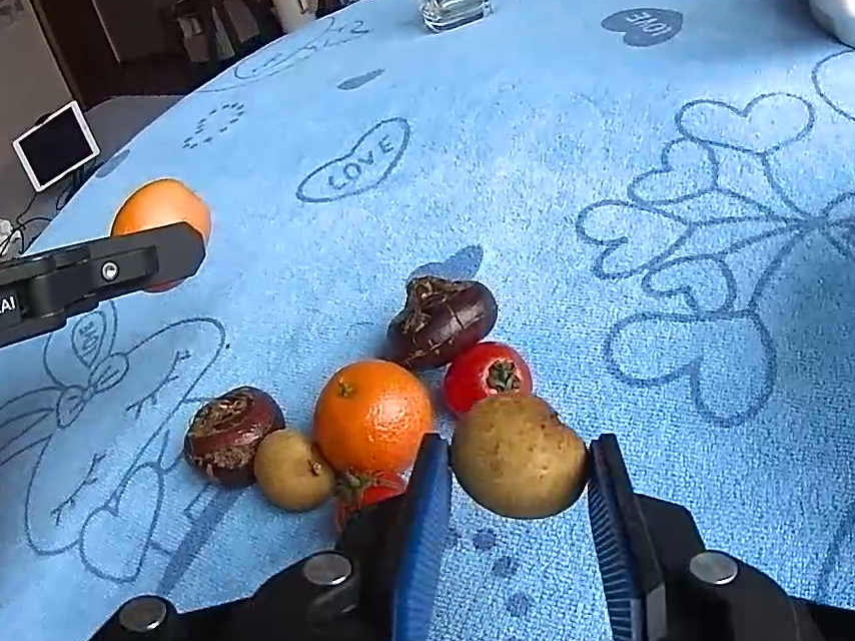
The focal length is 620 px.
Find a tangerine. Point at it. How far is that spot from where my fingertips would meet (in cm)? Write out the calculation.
Where the fingertips would meet: at (518, 469), depth ~ 12.9 cm
Tangerine: at (372, 410), depth ~ 18.3 cm
Ahead = object depth - fingertip depth = 18.3 - 12.9 = 5.4 cm
Right of the fingertips ~ -4.4 cm
Down from the fingertips ~ -0.3 cm
Total distance = sqrt(ahead**2 + right**2 + down**2) = sqrt(5.4**2 + (-4.4)**2 + (-0.3)**2) = 7.0 cm
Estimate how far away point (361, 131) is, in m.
0.38
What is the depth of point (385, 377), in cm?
19.2
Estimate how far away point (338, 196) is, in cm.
33.0
